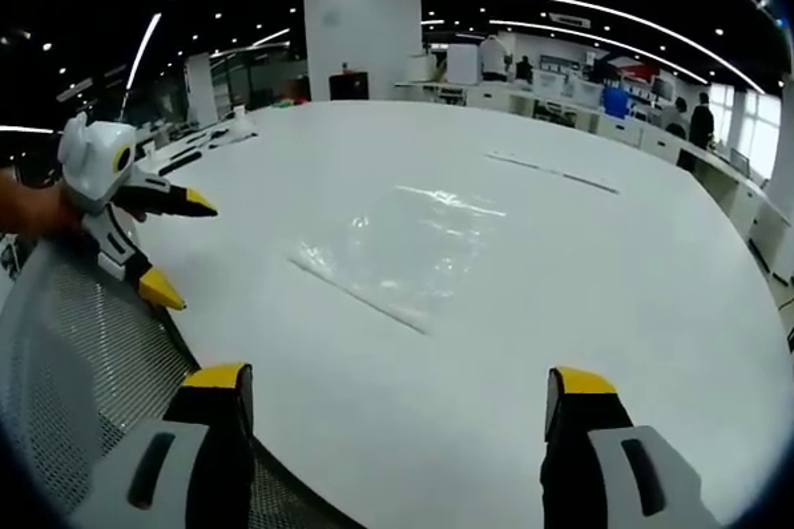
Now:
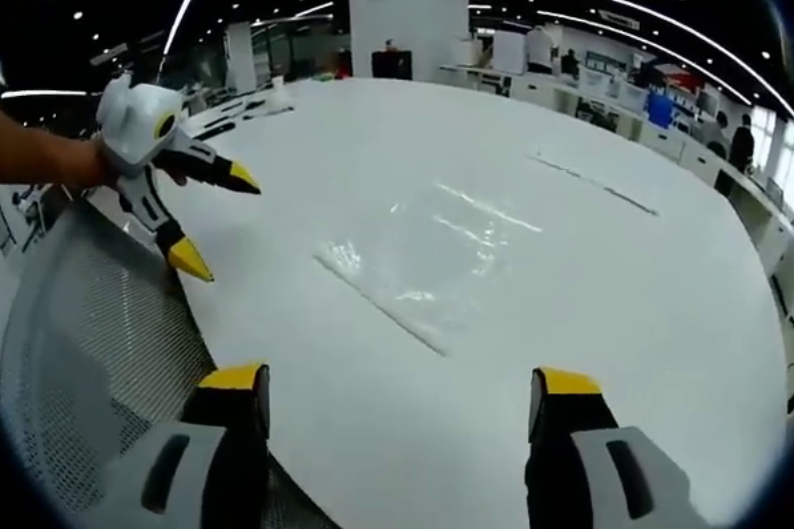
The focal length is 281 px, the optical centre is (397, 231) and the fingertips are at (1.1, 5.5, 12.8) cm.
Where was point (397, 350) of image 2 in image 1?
[379, 334]
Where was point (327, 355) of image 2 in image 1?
[310, 347]
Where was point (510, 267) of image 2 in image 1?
[481, 252]
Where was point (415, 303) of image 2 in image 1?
[392, 291]
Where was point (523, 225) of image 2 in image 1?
[492, 213]
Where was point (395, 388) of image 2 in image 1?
[382, 370]
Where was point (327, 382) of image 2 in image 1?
[313, 372]
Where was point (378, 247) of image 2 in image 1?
[350, 246]
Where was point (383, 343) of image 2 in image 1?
[365, 329]
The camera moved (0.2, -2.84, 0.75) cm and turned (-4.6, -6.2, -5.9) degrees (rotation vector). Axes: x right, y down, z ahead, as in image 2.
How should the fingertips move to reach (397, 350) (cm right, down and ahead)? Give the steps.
Same point in image 1: (379, 334)
Lens distortion: small
With the camera's turn undone = (379, 334) rotated by (4.6, 6.2, 5.9) degrees = (400, 308)
Disparity in y = 308 - 350 = -42 px
Pixels from centre = 308 - 231 = 77 px
Depth = (focal length * move down - pixels from centre * move ahead) / disparity = (281 * (-2.84) - 77 * 0.75) / (-42) = (-798.04 - 57.75) / (-42) = -855.79 / (-42) = 20.4 cm
Right of the camera ~ 0.0 cm
Down from the camera ~ 9.2 cm
Offset = (right, down, depth) - fingertips = (0.0, 9.2, 20.4) - (1.1, 5.5, 12.8) = (-1.1, 3.7, 7.6) cm
Between the fingers? no
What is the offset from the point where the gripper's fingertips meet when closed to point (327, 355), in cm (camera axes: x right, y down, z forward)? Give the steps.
Same point in image 1: (310, 347)
Lens distortion: small
With the camera's turn undone = (310, 347) rotated by (4.6, 6.2, 5.9) degrees = (335, 311)
Disparity in y = 311 - 355 = -44 px
Pixels from centre = 311 - 231 = 80 px
Depth = (focal length * move down - pixels from centre * move ahead) / disparity = (281 * (-2.84) - 80 * 0.75) / (-44) = (-798.04 - 60) / (-44) = -858.04 / (-44) = 19.5 cm
Right of the camera ~ -5.3 cm
Down from the camera ~ 9.4 cm
Offset = (right, down, depth) - fingertips = (-5.3, 9.4, 19.5) - (1.1, 5.5, 12.8) = (-6.4, 3.9, 6.7) cm
Between the fingers? no
